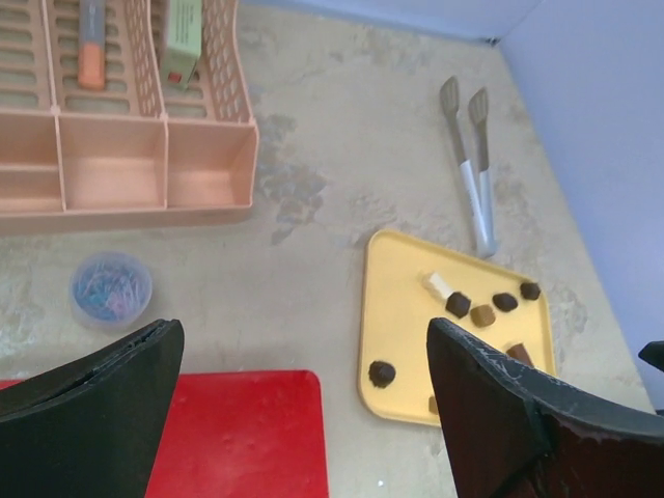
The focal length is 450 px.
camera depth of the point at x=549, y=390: 8.5 centimeters
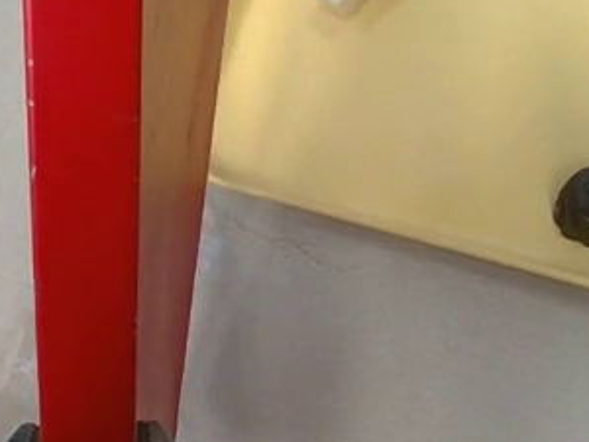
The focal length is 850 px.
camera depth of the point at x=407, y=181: 35.4 centimeters
